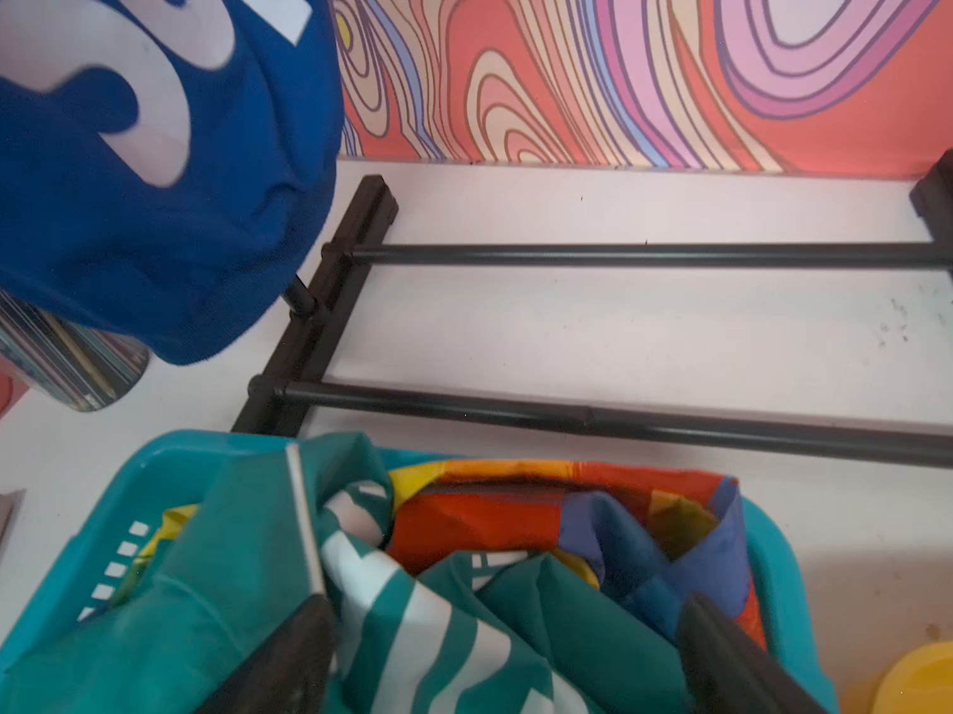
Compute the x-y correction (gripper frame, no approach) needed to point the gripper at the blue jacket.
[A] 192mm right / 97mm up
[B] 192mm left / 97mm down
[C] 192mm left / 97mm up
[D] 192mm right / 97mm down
C
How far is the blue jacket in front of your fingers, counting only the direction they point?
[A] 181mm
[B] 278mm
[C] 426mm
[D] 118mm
A
